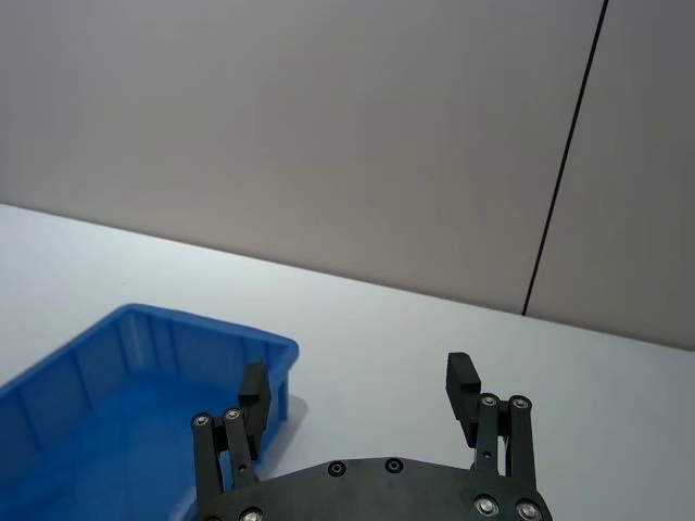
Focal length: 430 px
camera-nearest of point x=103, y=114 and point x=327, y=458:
Point x=327, y=458
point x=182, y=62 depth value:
23.6 inches
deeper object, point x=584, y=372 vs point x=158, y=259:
Point x=158, y=259
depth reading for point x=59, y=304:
20.3 inches
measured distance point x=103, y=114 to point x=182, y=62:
6.7 inches
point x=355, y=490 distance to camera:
3.9 inches
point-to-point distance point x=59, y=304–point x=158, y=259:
5.7 inches
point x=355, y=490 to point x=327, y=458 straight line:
10.3 inches
